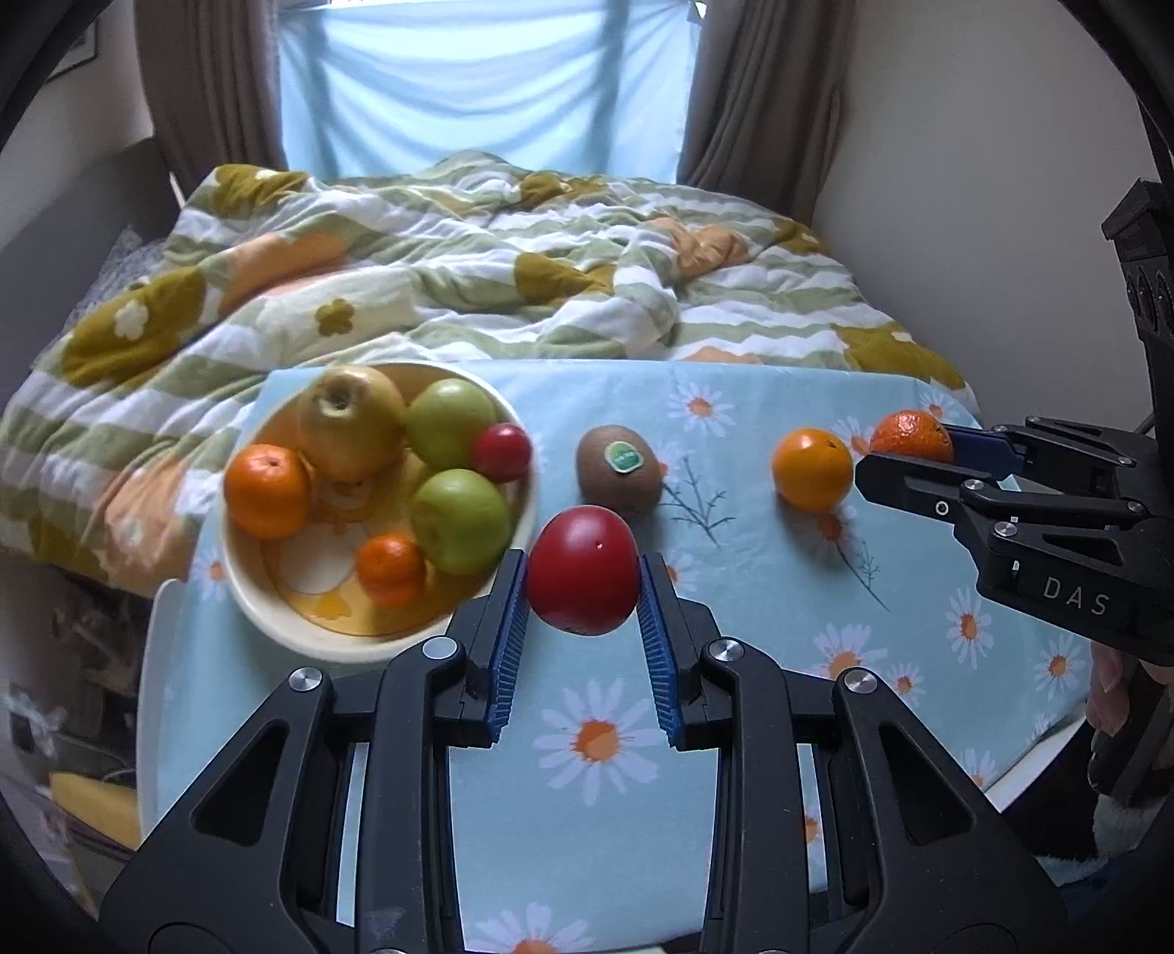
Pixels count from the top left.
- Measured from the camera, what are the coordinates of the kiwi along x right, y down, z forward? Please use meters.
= (0.018, 0.011, 0.250)
